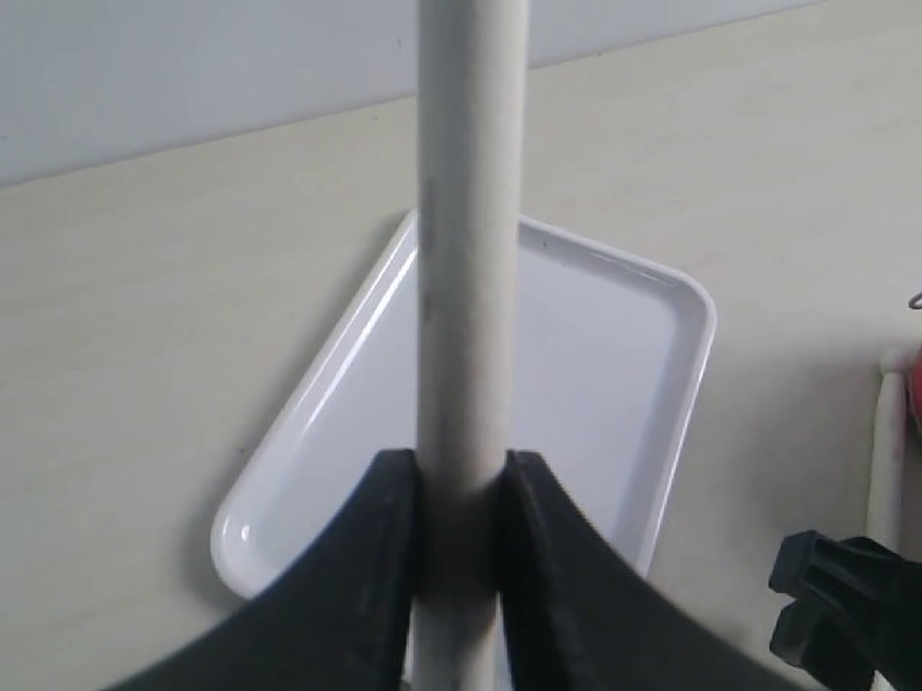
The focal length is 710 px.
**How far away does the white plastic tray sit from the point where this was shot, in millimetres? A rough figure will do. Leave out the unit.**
409

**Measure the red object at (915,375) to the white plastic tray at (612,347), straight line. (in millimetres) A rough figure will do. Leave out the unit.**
154

